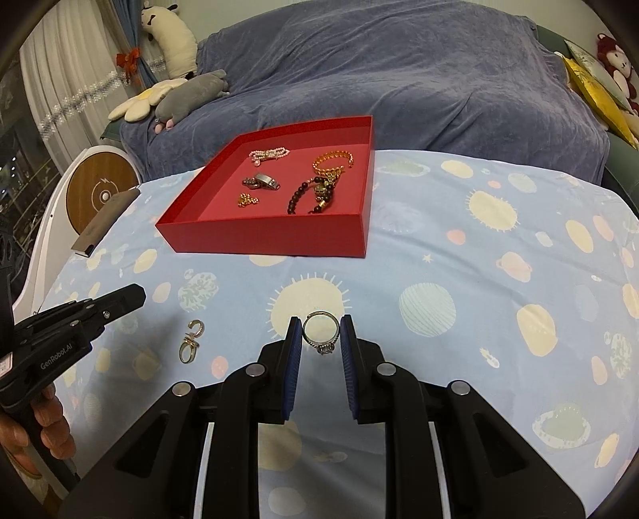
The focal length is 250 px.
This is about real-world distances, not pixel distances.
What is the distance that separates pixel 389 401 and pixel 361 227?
140mm

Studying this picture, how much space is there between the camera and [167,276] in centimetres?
25.6

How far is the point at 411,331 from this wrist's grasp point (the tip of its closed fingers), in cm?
7.8

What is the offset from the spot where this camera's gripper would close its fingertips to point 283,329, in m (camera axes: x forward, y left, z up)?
(0.059, 0.030, -0.019)

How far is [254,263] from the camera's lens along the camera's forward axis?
0.24m

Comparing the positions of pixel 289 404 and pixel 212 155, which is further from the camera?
pixel 212 155

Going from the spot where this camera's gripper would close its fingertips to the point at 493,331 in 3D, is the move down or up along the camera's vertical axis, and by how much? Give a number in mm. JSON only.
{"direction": "down", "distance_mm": 19}

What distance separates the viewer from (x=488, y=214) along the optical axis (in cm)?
22.3

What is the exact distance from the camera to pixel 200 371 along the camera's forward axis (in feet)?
0.57

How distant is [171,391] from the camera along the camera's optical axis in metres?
0.06

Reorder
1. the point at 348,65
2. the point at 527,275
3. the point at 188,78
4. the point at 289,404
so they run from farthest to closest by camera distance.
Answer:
the point at 188,78
the point at 348,65
the point at 527,275
the point at 289,404

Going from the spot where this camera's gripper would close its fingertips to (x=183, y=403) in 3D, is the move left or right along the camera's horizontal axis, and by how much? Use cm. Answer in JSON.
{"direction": "left", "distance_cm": 4.3}

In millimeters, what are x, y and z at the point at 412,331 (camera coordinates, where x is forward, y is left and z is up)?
(166, -68, -53)

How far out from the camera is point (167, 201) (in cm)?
39.1

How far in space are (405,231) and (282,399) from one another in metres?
0.20

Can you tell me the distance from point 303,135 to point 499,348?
393mm

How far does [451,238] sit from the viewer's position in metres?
0.21

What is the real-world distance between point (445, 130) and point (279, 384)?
0.80 metres

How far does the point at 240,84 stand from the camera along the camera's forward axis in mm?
1062

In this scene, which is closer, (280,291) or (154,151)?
(280,291)

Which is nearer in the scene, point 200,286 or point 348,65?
point 200,286

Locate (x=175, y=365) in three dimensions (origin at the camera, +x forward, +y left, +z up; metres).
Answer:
(0.179, 0.130, -0.096)

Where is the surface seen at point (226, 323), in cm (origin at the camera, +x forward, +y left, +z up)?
(20.1, 8.2, -5.6)

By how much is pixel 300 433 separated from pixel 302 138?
40.0cm

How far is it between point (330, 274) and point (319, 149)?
9.89 inches

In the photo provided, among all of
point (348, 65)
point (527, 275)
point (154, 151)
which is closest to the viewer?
point (527, 275)

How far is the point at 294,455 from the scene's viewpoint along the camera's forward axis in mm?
122
